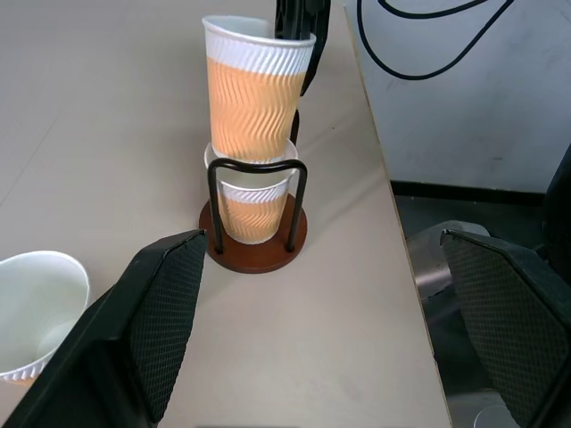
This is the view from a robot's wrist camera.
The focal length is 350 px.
Length of the cup at column 256, row 70 (longest side)? A rough figure will do. 9 centimetres
10 centimetres: is the cup at column 256, row 70 wider than that? True or false? false
